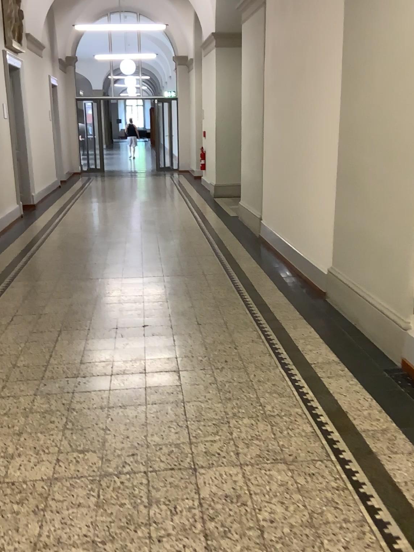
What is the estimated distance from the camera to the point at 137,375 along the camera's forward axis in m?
3.41

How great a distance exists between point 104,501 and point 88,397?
2.97 ft

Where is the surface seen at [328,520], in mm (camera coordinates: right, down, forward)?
(451, 911, 2197)

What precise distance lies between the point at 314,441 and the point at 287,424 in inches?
7.3

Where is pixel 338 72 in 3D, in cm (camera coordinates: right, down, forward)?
(101, -155, 439)

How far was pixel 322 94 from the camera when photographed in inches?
185

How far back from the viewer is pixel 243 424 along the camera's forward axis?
2.87m

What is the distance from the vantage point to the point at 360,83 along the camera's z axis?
4018 mm

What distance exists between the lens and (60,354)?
3732 mm

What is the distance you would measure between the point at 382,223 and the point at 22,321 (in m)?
2.68

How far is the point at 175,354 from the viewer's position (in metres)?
3.73

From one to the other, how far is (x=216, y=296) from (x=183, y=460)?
2418 millimetres

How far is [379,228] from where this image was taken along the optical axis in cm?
380

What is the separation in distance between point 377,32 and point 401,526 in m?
2.93

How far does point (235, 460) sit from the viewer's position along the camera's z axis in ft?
8.44

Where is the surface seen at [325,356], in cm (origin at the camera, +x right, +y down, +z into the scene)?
(74, 51, 367)

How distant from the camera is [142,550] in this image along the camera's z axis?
80.5 inches
